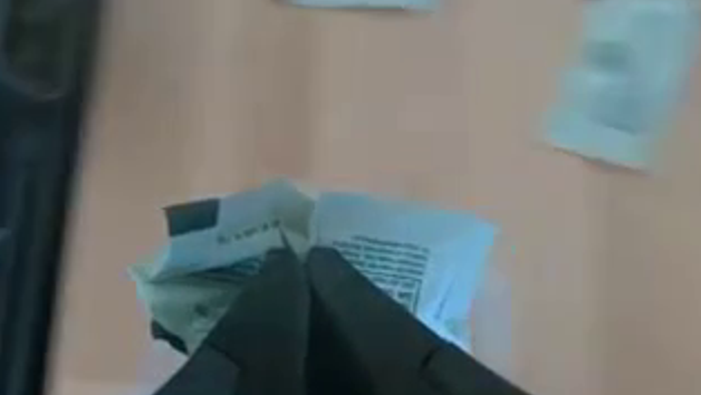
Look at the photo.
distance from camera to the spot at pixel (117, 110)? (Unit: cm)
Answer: 27.8
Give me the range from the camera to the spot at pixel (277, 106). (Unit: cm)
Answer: 26.8
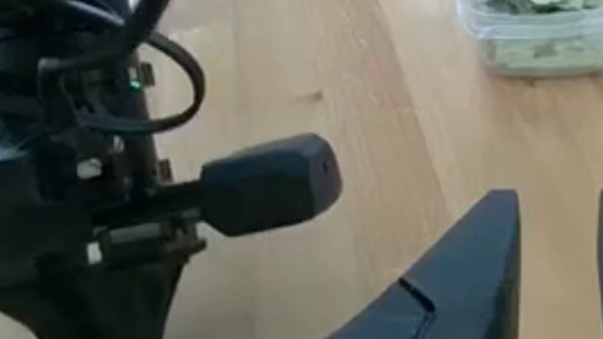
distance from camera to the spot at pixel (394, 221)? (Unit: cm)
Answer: 35.2
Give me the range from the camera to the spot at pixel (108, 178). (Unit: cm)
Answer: 27.3
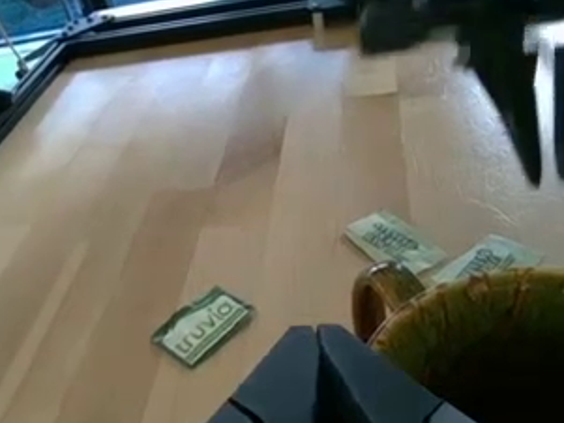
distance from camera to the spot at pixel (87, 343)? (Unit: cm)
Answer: 35.3
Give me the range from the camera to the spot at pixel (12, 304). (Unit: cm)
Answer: 39.4
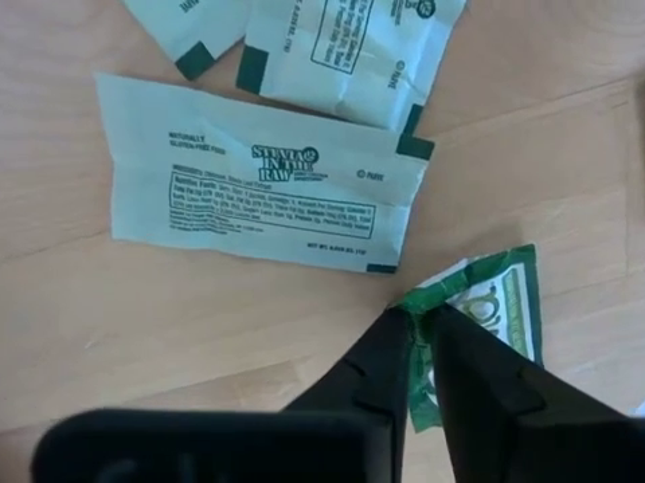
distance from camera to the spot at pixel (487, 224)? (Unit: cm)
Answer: 8.9
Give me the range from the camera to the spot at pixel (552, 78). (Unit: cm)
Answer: 7.5
